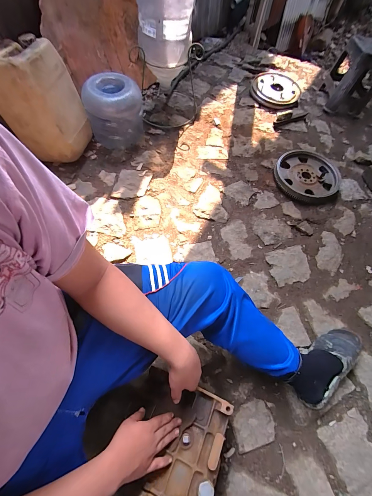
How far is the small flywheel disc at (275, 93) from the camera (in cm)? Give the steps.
Endpoints: (249, 90), (301, 90)
Real size ≈ 31.8 cm
Apparent size = 301 - 249 = 52 px
Focal length ≈ 230 px
Depth = focal length · real size / apparent size = 230 · 31.8 / 52 = 140.7 cm
